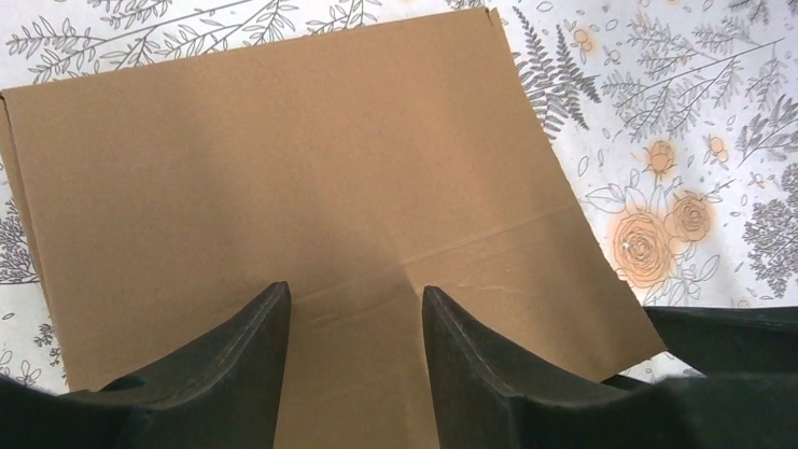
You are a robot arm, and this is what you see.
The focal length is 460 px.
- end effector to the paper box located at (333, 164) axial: 2.0 in
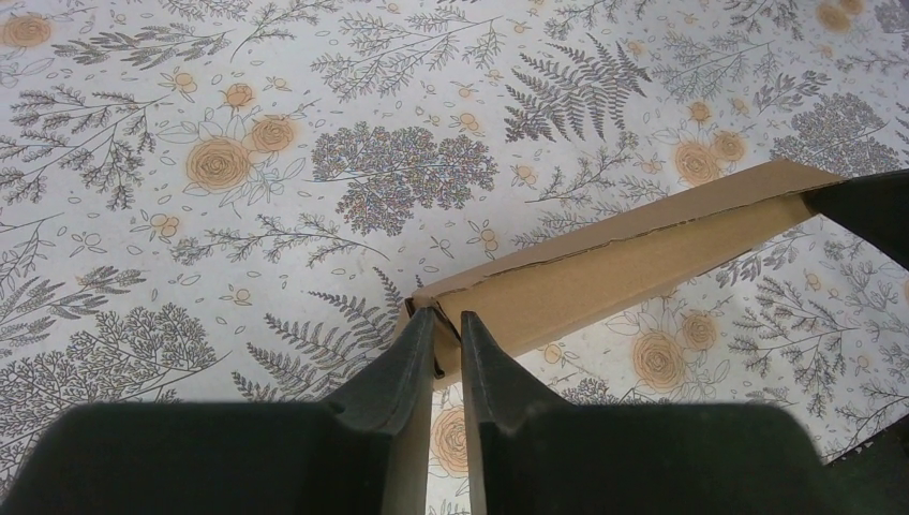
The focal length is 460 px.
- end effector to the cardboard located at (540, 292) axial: 0.8 in
